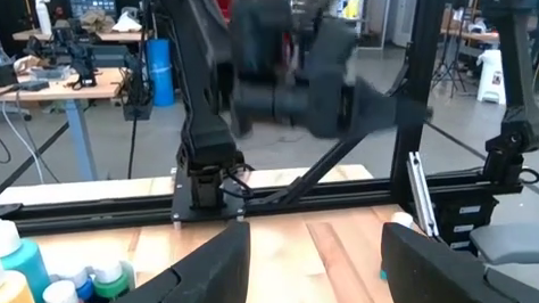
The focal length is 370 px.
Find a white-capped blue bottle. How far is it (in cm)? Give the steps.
Position in the image: (17, 253)
Endpoints: (13, 269), (38, 246)
Size in pixels = sqrt((38 - 13)^2 + (269 - 246)^2) = 34 px
Physical size: about 3.0 cm
Depth = focal length * physical size / size in pixels = 370 * 3.0 / 34 = 32.6 cm
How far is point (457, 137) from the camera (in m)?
3.525
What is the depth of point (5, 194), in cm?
70.3
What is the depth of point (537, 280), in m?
1.697
